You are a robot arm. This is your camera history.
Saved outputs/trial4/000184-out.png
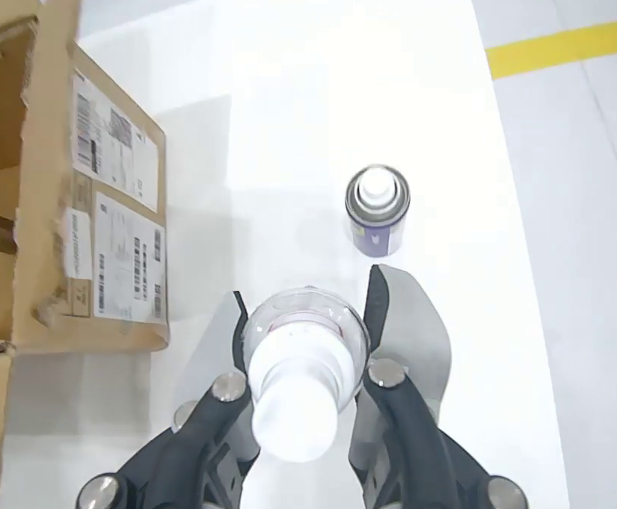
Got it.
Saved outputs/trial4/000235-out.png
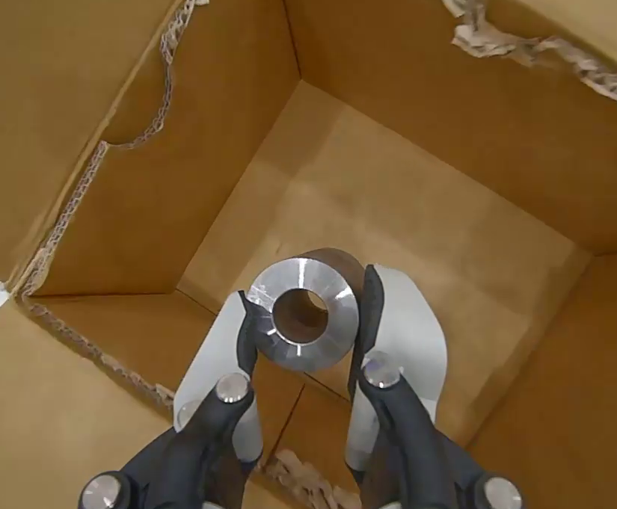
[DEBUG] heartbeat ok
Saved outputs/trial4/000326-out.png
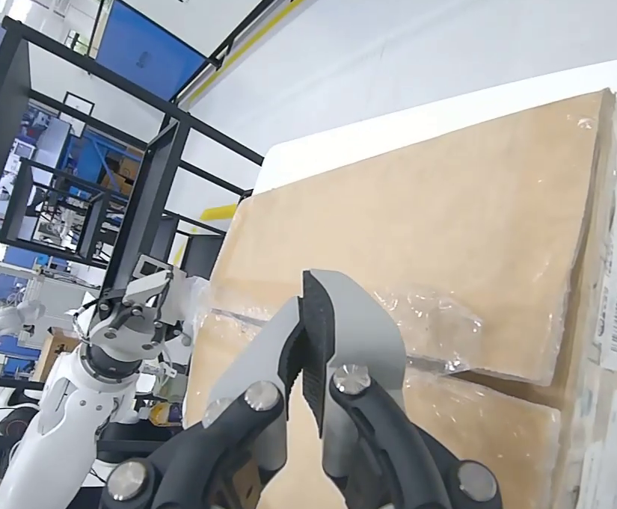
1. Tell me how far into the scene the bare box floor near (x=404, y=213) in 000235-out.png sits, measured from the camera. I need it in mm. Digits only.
313
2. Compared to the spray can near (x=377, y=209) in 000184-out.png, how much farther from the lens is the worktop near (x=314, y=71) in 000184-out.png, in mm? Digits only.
143
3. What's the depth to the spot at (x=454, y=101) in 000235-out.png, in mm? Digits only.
232
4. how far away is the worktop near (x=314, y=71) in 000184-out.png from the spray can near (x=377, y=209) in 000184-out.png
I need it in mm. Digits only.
220
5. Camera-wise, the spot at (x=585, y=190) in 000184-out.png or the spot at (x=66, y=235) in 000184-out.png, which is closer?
spot at (x=66, y=235) in 000184-out.png
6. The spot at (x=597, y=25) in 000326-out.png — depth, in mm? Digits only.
890
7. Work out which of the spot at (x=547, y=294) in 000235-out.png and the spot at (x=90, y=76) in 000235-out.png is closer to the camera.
spot at (x=90, y=76) in 000235-out.png
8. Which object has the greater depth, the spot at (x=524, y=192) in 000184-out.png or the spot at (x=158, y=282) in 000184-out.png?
spot at (x=524, y=192) in 000184-out.png
